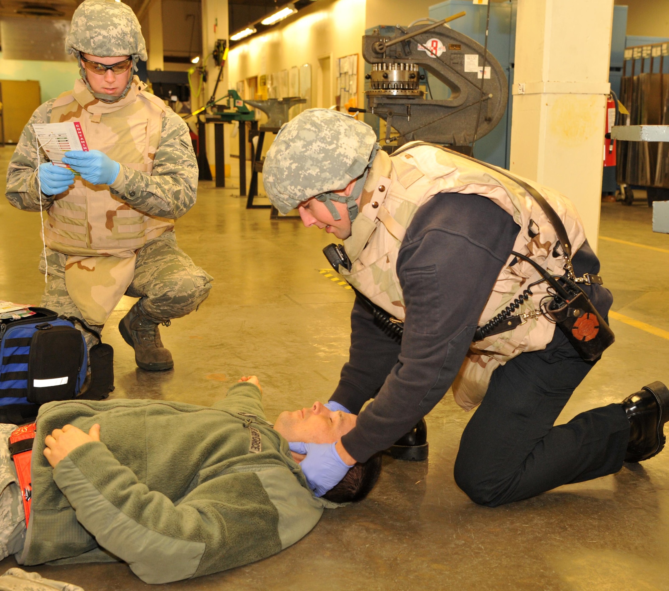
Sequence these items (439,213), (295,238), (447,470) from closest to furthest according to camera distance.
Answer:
1. (439,213)
2. (447,470)
3. (295,238)

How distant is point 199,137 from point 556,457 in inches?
488

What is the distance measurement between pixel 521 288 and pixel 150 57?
67.5 ft

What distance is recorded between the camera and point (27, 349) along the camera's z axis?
233 centimetres

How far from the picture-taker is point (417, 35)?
4828 mm

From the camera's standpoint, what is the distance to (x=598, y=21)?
4594 millimetres

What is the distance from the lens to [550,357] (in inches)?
79.1

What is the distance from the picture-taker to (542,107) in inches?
184

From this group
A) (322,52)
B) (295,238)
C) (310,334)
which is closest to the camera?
(310,334)

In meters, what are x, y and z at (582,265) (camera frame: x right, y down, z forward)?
(0.72, -0.09, 1.99)

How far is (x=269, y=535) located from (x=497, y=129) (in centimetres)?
703

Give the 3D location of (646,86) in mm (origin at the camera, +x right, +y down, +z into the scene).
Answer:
(4103, -2751, 9047)

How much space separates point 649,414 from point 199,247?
191 inches

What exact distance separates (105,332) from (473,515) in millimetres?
2493

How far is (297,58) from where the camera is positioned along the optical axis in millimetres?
15828

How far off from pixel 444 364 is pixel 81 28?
6.67ft

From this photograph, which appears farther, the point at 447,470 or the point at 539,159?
the point at 539,159

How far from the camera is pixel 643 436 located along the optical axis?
2.16m

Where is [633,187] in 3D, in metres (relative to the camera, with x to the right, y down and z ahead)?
(4.59, -1.65, 10.53)

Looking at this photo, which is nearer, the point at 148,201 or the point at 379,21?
the point at 148,201

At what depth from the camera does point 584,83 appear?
4688 mm

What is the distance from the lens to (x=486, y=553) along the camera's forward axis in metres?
1.77

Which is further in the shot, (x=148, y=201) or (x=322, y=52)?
(x=322, y=52)
